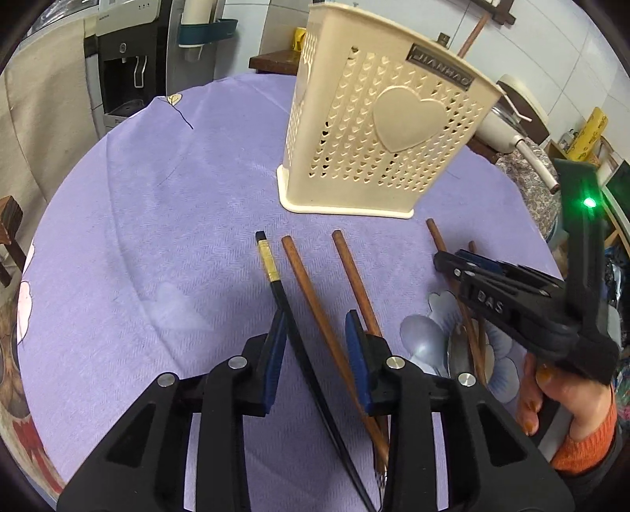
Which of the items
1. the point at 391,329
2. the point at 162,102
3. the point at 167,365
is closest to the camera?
the point at 167,365

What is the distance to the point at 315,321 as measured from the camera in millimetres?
147

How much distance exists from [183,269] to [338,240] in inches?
4.46

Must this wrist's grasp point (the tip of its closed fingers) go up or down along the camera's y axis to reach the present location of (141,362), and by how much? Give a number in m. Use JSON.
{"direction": "down", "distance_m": 0.028}

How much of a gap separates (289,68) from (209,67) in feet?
0.991

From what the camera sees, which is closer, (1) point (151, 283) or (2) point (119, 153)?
(1) point (151, 283)

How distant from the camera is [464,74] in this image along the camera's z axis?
97 millimetres

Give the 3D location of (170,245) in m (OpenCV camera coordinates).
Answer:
(-0.102, -0.006, 0.148)

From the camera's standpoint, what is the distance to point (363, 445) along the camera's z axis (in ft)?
0.353

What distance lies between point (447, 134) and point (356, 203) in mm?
96

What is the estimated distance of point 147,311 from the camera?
4.73 inches

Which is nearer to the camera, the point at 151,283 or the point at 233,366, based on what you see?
the point at 233,366

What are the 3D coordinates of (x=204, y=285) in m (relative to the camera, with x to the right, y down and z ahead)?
(-0.070, 0.020, 0.141)

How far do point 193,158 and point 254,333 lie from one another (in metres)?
0.174

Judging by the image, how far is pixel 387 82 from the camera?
0.355ft

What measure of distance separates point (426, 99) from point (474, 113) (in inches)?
1.92

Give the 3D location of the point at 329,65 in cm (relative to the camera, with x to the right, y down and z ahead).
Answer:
(0.8, -9.8, 9.7)

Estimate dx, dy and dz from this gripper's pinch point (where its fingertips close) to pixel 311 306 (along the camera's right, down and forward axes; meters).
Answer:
(-0.002, -0.002, 0.018)

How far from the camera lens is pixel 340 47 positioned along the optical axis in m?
0.087

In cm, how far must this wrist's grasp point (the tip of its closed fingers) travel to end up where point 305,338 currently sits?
1.9

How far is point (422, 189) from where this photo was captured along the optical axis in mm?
197

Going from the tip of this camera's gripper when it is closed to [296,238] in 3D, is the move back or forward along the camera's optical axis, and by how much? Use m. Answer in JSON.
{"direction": "forward", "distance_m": 0.049}

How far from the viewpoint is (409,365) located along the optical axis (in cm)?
7.2

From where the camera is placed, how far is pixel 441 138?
145 millimetres

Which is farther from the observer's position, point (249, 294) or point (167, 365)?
point (249, 294)

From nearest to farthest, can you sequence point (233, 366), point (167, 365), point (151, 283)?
point (233, 366)
point (167, 365)
point (151, 283)

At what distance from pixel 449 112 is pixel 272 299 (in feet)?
0.567
